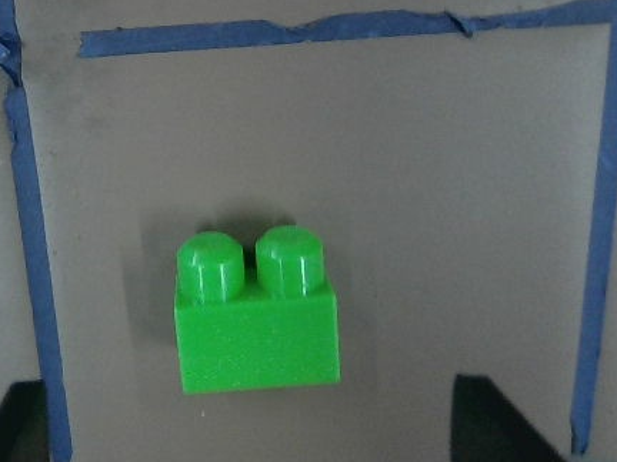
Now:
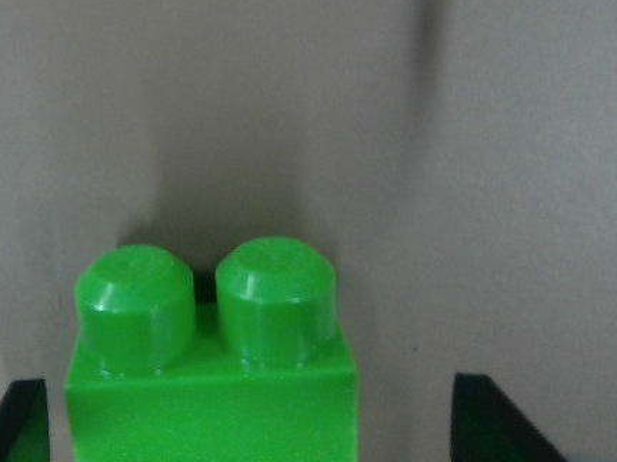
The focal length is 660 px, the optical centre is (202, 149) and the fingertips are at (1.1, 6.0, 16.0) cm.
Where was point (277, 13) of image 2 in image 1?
[287, 101]
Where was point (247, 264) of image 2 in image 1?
[273, 240]
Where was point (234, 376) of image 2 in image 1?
[267, 302]
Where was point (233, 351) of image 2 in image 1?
[266, 289]
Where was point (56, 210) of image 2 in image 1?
[162, 213]
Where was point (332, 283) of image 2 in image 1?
[321, 249]
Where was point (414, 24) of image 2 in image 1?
[363, 105]
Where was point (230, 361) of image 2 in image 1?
[265, 295]
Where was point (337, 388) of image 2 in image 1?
[327, 308]
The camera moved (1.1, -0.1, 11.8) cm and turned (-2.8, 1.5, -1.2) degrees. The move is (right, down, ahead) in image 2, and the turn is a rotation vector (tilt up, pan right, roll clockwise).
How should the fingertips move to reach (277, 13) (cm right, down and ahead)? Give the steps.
Match in image 1: (287, 101)
Lens distortion: small
Corrected for the turn = (287, 101) rotated by (2.8, -1.5, 1.2) degrees = (271, 70)
Disparity in y = 70 - 13 = 57 px
Pixels from centre = 70 - 149 = -79 px
Depth = (focal length * move down - pixels from centre * move ahead) / disparity = (660 * (-0.1) - (-79) * 11.8) / 57 = (-66 - (-932.2)) / 57 = 866.2 / 57 = 15.2 cm
Right of the camera = (x - centre x) * depth / focal length = (277 - 202) * 15.2 / 660 = 1.7 cm
Down from the camera = (y - centre y) * depth / focal length = (13 - 149) * 15.2 / 660 = -3.1 cm
Offset = (right, down, depth) - fingertips = (1.7, -3.1, 15.2) - (1.1, 6.0, 16.0) = (0.6, -9.1, -0.8) cm
Would closing now pinch that exact spot? no
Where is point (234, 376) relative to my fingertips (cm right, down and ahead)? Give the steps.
Match in image 1: (267, 302)
Lens distortion: small
Corrected for the turn = (267, 302) rotated by (2.8, -1.5, 1.2) degrees = (246, 269)
Disparity in y = 269 - 376 = -107 px
Pixels from centre = 269 - 149 = 120 px
Depth = (focal length * move down - pixels from centre * move ahead) / disparity = (660 * (-0.1) - 120 * 11.8) / (-107) = (-66 - 1416) / (-107) = -1482 / (-107) = 13.9 cm
Right of the camera = (x - centre x) * depth / focal length = (234 - 202) * 13.9 / 660 = 0.7 cm
Down from the camera = (y - centre y) * depth / focal length = (376 - 149) * 13.9 / 660 = 4.8 cm
Offset = (right, down, depth) - fingertips = (0.7, 4.8, 13.9) - (1.1, 6.0, 16.0) = (-0.4, -1.2, -2.1) cm
Would closing now pinch that exact spot? maybe
